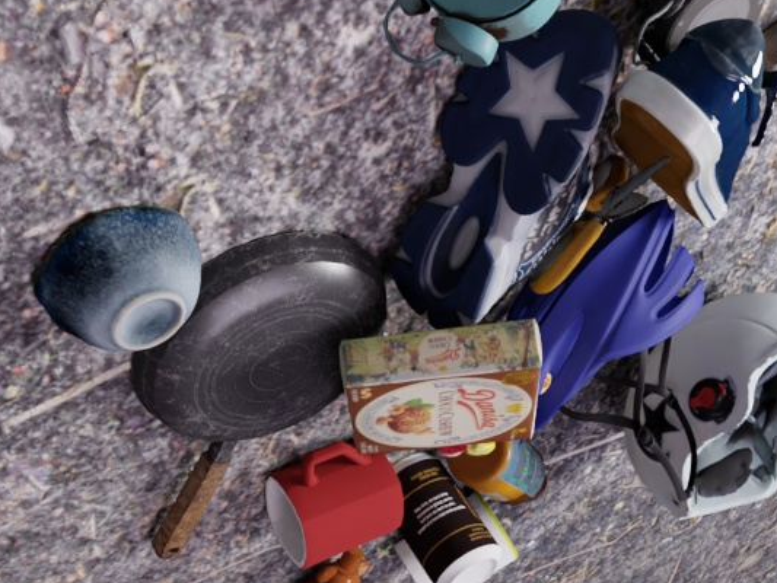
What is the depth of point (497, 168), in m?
0.919
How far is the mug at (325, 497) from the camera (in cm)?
116.8
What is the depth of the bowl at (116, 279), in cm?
85.0
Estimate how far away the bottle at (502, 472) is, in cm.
134.0
